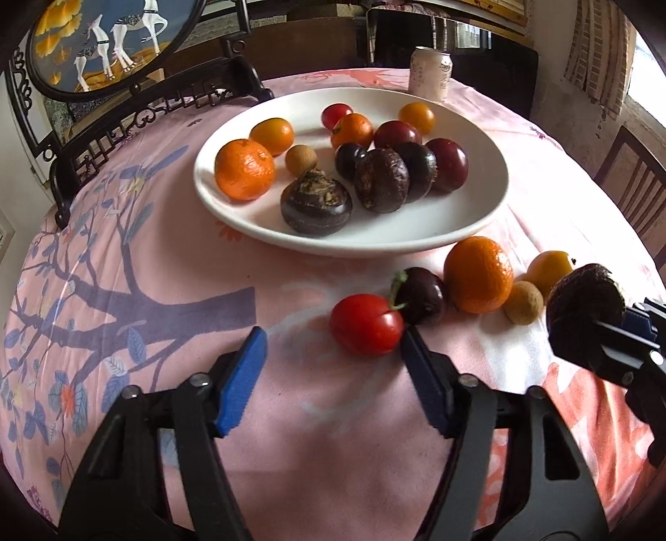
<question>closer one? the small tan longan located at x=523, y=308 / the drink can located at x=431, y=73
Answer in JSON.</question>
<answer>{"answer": "small tan longan"}</answer>
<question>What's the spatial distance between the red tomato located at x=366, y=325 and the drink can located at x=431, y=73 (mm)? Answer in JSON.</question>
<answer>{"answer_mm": 375}</answer>
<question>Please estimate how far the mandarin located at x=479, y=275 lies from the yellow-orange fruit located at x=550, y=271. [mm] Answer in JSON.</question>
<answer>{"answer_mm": 58}</answer>
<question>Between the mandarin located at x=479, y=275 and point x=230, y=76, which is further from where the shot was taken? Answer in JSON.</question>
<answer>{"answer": "point x=230, y=76"}</answer>
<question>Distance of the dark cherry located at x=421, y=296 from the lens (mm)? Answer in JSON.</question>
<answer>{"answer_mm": 112}</answer>
